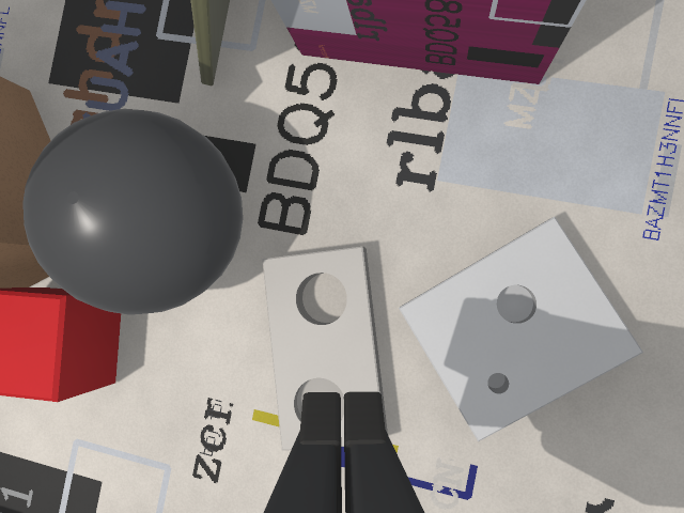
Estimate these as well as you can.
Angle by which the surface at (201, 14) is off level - 90°
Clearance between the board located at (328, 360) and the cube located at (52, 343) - 61 millimetres
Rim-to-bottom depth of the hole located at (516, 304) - 6 millimetres
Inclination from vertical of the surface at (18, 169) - 0°
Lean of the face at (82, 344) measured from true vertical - 0°
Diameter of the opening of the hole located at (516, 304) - 13 millimetres
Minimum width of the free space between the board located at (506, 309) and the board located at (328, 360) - 10 millimetres
